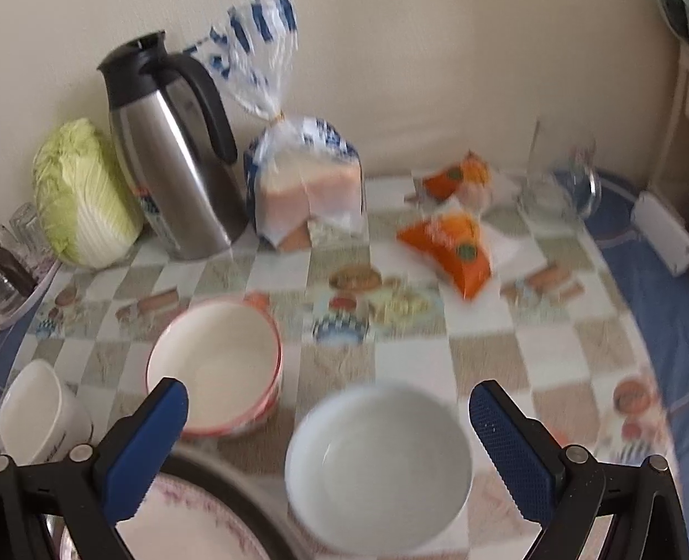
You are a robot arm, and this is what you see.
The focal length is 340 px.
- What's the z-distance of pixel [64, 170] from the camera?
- Roughly 283 millimeters
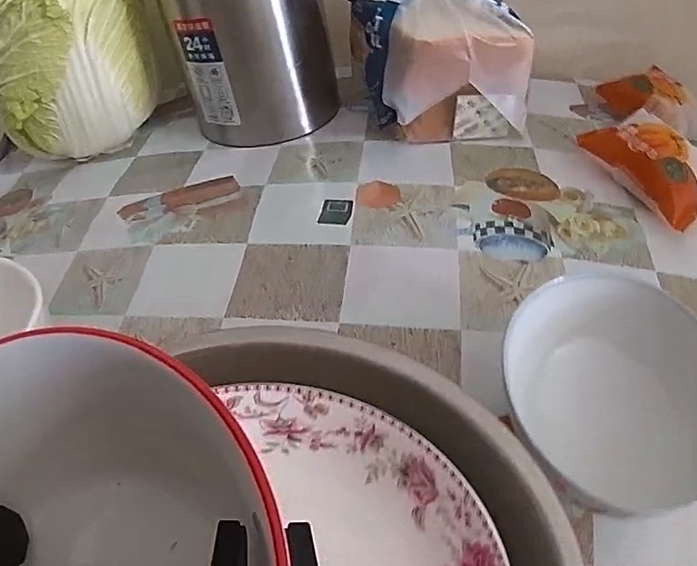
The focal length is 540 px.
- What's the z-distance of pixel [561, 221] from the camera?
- Roughly 347 millimeters
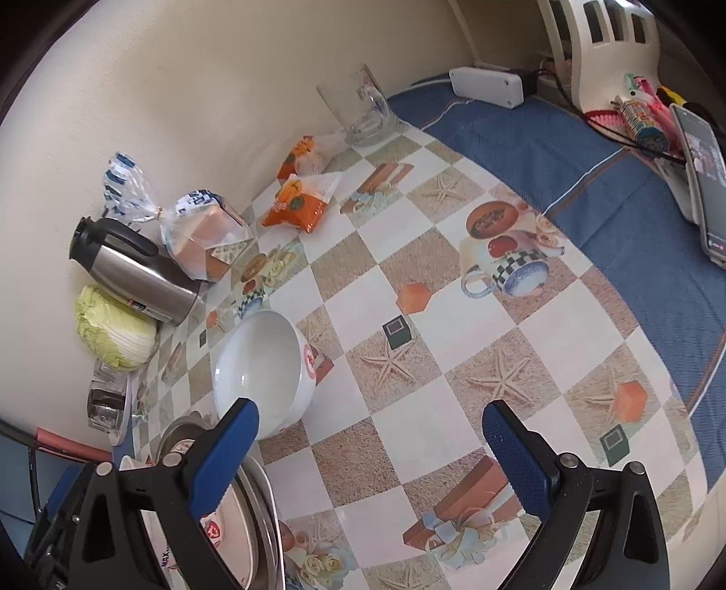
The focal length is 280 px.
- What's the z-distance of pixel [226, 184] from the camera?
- Roughly 427 millimeters
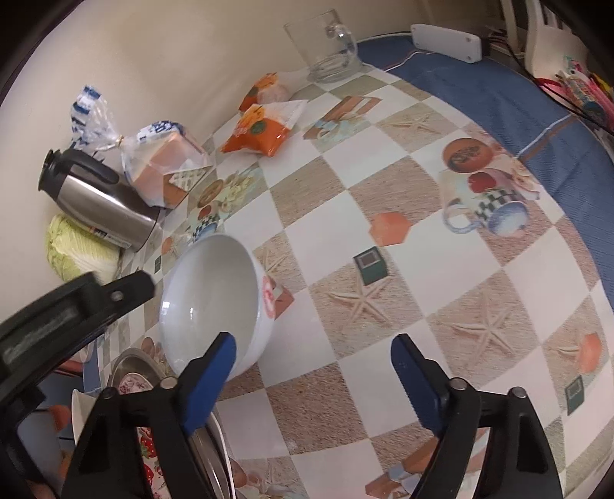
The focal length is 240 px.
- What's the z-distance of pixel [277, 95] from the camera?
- Roughly 278 millimeters
